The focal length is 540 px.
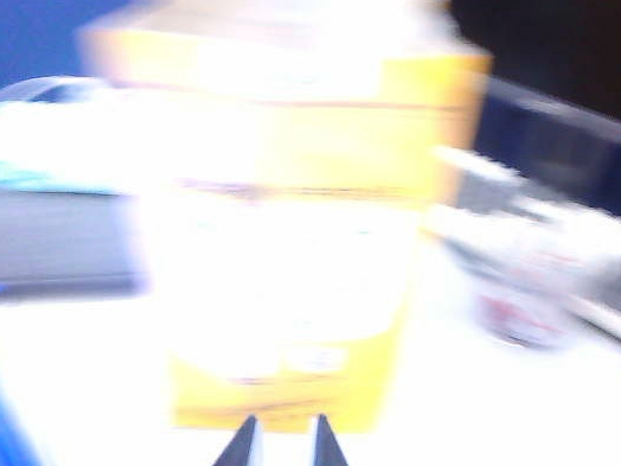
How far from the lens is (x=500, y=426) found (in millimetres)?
404

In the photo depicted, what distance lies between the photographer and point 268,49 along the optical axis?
0.213 m

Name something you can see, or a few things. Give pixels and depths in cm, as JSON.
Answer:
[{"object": "bag", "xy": [294, 191], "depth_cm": 25.0}]

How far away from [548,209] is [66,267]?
0.484 meters

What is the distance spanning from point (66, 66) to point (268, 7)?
49.2 centimetres

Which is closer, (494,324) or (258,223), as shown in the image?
(258,223)

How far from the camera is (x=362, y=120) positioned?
0.232 m

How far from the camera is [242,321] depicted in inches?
11.89

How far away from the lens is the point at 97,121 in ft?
2.003

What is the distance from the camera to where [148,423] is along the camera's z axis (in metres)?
0.379

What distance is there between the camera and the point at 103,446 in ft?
1.191

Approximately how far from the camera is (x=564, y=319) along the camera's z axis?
0.449 m

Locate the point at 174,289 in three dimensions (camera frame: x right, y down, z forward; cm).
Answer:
(-7.3, 3.1, 29.8)

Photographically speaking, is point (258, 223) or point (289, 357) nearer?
point (258, 223)

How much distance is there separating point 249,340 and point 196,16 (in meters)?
0.176

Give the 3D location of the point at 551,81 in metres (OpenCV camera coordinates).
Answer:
(0.223, -0.140, 0.486)

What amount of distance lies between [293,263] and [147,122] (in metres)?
0.098

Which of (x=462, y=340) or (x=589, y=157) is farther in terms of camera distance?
(x=589, y=157)
